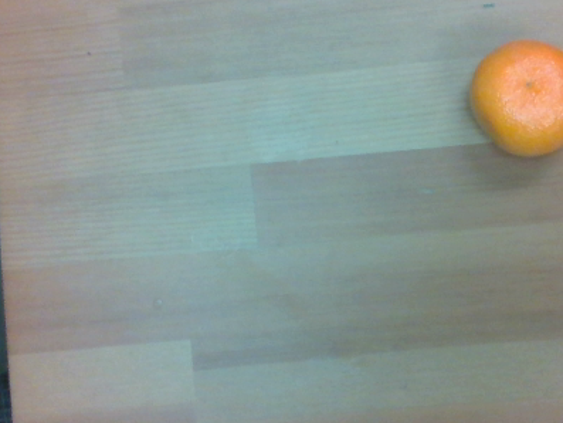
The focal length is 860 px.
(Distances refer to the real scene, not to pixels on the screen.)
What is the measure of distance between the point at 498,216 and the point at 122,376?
0.660 feet

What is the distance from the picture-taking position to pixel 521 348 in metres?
0.415

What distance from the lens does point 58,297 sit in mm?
436

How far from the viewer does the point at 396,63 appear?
0.424 metres

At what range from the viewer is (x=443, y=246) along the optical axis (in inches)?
16.52

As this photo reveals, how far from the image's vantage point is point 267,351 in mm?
426

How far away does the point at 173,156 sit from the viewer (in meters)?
0.433

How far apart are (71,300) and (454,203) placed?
196mm

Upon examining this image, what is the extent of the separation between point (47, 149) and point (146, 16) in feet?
0.274

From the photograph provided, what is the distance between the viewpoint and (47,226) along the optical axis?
43.8 cm

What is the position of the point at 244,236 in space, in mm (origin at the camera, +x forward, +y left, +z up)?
(429, 18, -12)

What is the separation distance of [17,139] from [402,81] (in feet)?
0.639

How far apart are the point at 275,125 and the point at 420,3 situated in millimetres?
94

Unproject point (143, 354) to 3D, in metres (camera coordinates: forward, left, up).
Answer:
(0.431, 0.068, -0.070)

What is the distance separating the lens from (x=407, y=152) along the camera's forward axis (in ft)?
1.387

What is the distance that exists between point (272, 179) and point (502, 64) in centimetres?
12.4

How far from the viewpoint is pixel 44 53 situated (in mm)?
442

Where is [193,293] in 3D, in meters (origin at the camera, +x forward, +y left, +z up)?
(0.430, 0.043, -0.040)
